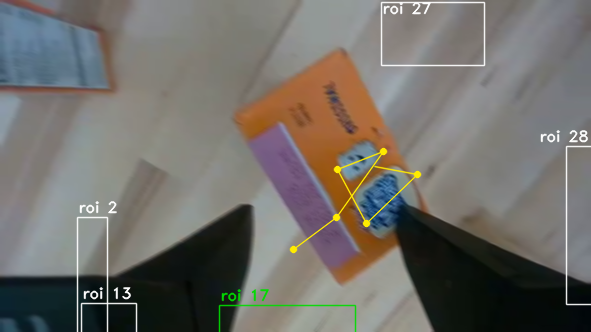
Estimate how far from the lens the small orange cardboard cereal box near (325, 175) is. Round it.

0.10 m

